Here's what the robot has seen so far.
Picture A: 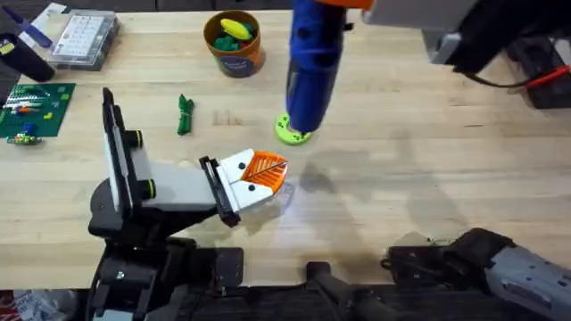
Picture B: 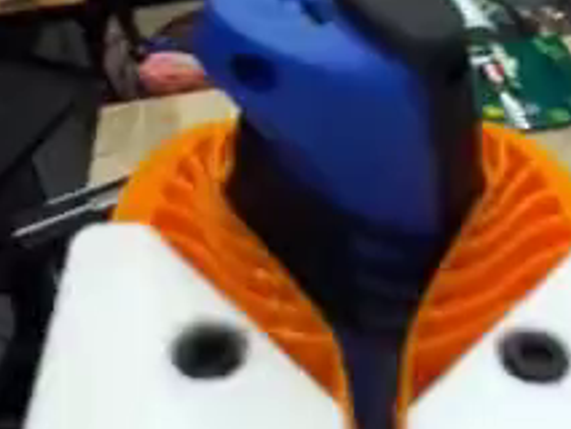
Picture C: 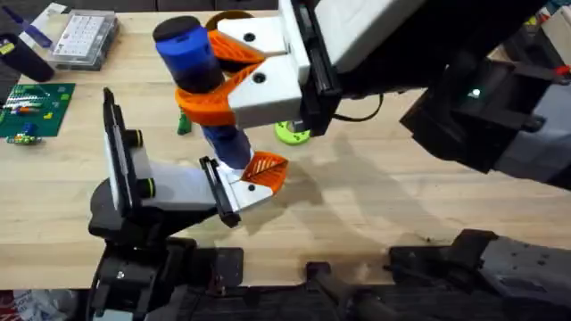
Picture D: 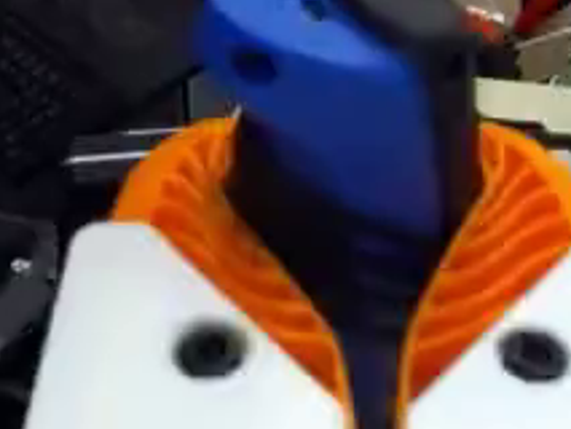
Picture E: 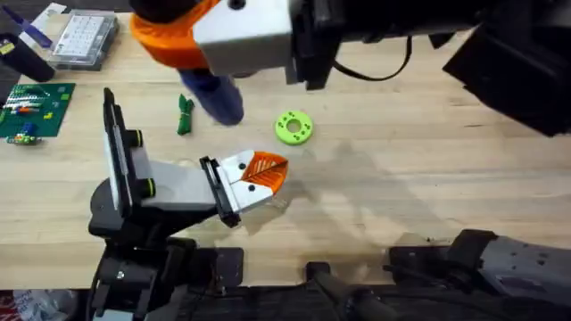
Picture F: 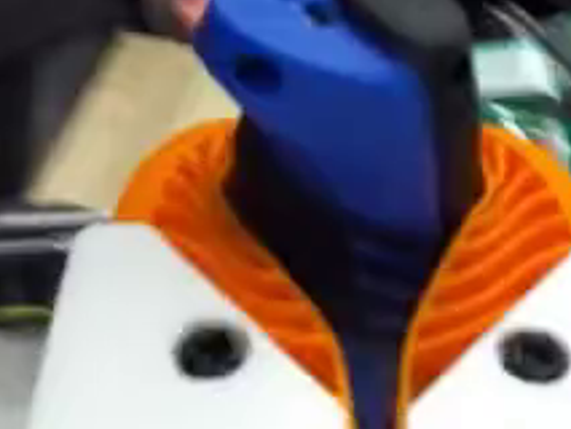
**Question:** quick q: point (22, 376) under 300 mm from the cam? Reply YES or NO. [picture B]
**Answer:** NO.

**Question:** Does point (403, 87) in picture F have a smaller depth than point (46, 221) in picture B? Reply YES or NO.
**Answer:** YES.

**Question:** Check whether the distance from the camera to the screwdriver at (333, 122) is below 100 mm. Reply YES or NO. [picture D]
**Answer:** NO.

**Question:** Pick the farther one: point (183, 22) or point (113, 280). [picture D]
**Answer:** Point (183, 22).

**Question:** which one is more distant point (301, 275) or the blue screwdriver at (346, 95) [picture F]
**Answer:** Point (301, 275).

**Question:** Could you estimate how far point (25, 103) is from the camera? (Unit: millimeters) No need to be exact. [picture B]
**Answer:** 1085 mm.

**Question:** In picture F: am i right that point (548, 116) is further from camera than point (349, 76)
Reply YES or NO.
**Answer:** YES.

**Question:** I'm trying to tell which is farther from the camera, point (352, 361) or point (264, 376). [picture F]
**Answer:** Point (352, 361).

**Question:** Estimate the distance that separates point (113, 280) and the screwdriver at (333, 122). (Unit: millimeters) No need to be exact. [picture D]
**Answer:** 41 mm.

